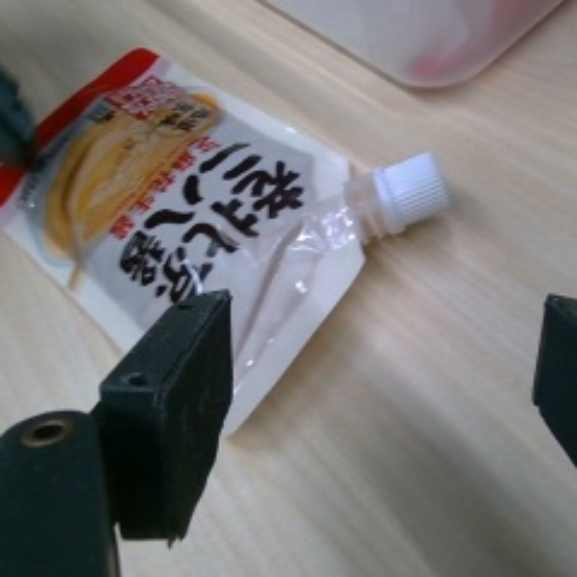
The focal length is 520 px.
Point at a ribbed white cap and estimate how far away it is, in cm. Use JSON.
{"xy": [414, 195], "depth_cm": 14.9}
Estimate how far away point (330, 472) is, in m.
0.134
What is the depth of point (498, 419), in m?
0.130
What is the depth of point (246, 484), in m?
0.136
